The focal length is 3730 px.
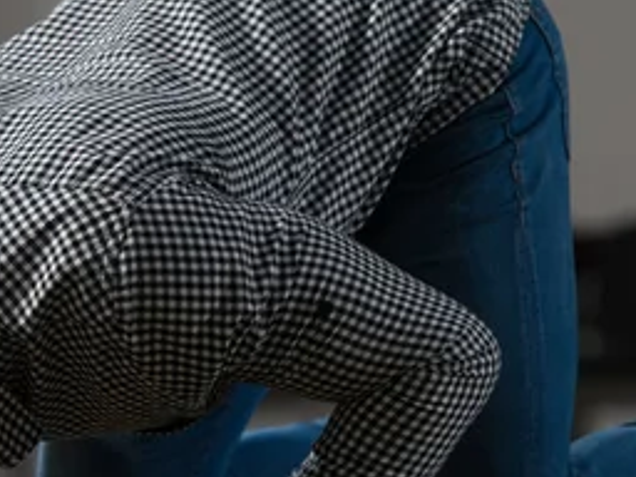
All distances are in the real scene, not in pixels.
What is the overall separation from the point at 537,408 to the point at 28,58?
0.54 metres

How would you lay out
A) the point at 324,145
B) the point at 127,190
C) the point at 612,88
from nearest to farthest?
the point at 127,190, the point at 324,145, the point at 612,88

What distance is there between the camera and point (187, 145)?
2.78 meters

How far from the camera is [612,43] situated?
1079 cm

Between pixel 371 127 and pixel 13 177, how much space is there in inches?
22.0

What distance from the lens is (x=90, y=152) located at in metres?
2.68

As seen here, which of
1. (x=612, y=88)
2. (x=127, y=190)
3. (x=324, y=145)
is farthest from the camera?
(x=612, y=88)

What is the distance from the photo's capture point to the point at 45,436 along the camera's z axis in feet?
9.71

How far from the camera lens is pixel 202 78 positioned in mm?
2976

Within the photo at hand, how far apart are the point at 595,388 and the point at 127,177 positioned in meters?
7.06

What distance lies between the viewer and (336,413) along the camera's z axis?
9.66ft

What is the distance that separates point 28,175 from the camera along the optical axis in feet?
8.78

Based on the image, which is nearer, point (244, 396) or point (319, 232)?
point (319, 232)

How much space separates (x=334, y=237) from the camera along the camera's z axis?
277 centimetres

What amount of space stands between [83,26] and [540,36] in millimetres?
476

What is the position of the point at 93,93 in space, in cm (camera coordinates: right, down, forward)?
(-17, -11, 289)

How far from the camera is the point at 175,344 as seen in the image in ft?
8.73

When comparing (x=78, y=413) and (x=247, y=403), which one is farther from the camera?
(x=247, y=403)

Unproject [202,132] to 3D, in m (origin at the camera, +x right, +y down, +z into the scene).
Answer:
(-0.09, -0.08, 2.83)

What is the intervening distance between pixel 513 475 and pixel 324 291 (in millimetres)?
620

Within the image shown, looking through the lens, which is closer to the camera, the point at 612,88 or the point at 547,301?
the point at 547,301

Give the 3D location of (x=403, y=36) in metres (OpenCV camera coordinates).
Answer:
(0.07, -0.17, 3.21)

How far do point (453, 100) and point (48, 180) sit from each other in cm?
71
